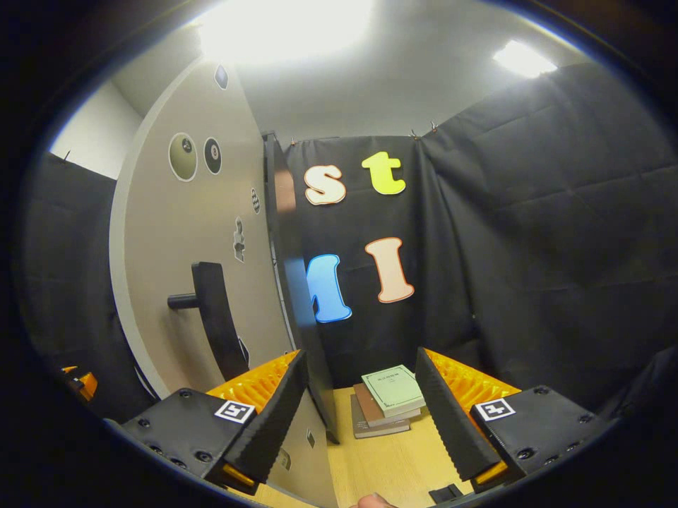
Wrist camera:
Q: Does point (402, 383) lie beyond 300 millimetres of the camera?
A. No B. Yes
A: B. Yes
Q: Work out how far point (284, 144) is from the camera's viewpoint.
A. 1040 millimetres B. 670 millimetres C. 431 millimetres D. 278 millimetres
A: A. 1040 millimetres
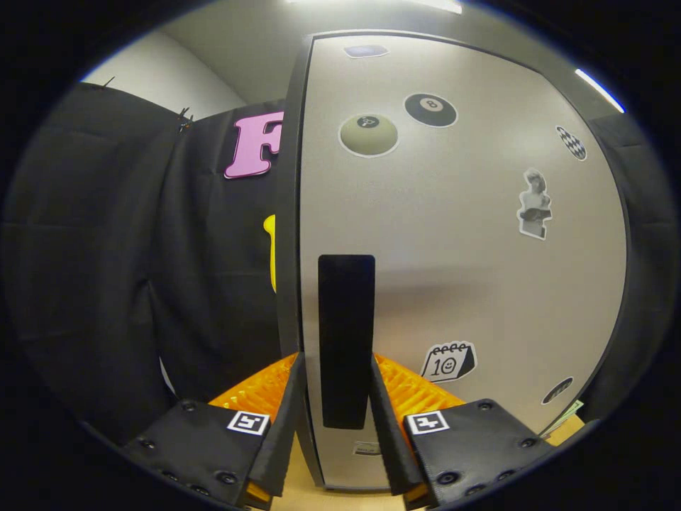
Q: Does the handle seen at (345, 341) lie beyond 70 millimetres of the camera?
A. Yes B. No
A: A. Yes
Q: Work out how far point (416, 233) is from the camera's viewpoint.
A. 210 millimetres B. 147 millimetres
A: B. 147 millimetres
